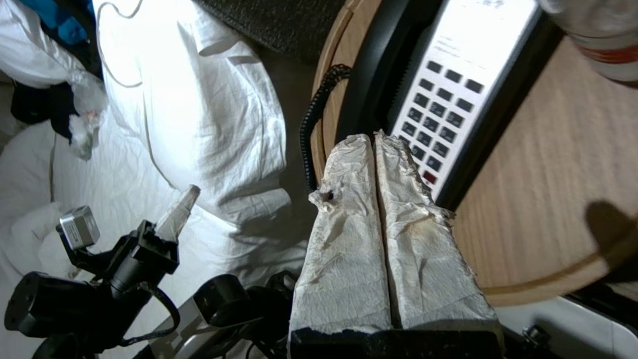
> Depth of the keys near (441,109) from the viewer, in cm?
Close to 34.3 centimetres.
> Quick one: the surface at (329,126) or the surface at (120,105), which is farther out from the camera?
The surface at (120,105) is the farther one.
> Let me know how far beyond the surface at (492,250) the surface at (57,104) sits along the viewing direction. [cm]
About 110.6 centimetres.
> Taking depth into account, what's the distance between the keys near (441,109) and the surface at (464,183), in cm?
My estimate is 8.0 centimetres.
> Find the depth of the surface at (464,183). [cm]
Close to 37.2 centimetres.
